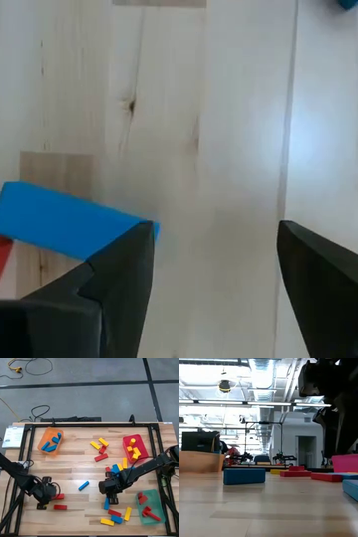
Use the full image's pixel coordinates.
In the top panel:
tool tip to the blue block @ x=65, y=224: 75 millimeters
